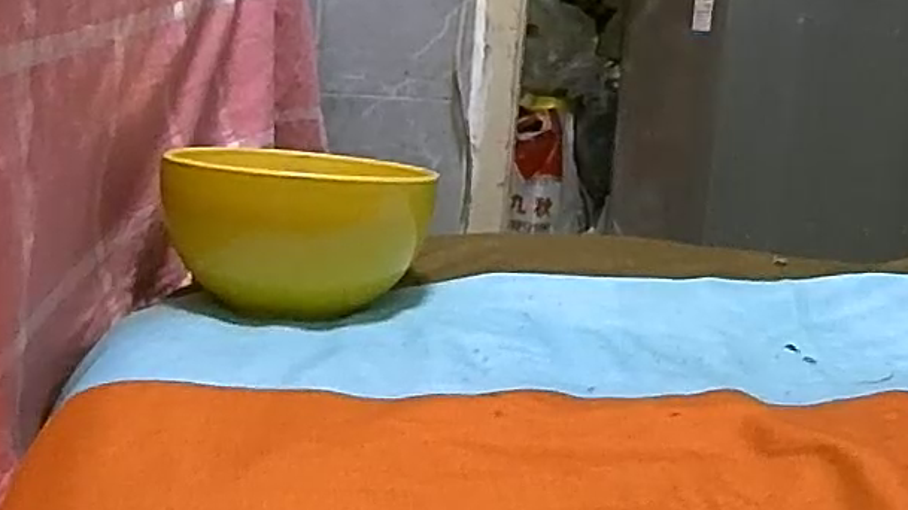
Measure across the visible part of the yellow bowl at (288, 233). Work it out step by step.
Actual size ≈ 11.6 cm
Edges: (168, 225), (418, 244)
Size in the image = √((418 - 168)² + (244 - 225)²) = 251 px
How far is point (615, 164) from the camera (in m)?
1.78
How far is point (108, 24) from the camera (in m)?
0.34
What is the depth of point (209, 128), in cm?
54.4
